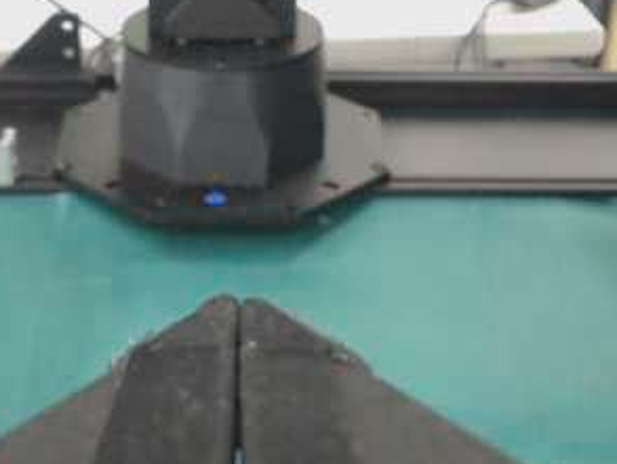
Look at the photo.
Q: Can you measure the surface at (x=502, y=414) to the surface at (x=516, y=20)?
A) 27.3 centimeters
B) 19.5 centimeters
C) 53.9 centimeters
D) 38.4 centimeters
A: C
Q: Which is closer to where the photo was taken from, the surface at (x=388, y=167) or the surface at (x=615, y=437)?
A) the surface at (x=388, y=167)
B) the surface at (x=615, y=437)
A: B
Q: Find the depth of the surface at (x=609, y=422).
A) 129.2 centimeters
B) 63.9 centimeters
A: B
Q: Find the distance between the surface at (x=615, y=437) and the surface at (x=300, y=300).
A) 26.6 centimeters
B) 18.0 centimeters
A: B
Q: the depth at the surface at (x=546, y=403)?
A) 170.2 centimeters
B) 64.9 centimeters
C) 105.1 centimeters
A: B
